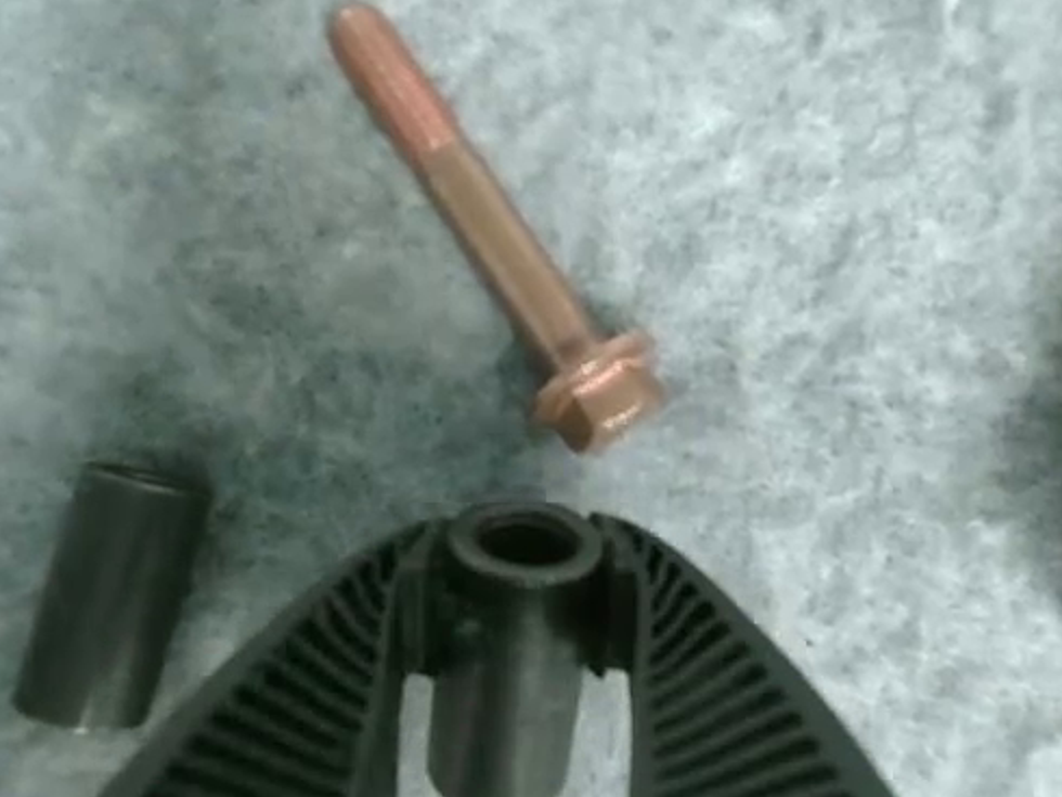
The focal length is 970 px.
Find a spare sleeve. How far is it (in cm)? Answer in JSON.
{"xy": [113, 596], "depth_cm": 13.1}
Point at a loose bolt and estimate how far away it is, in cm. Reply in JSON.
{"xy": [482, 224], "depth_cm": 13.7}
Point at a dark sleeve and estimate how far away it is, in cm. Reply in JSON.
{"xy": [503, 687], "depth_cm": 10.9}
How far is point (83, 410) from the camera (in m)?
0.145
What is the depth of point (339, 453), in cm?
14.1
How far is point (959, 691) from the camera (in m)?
0.130
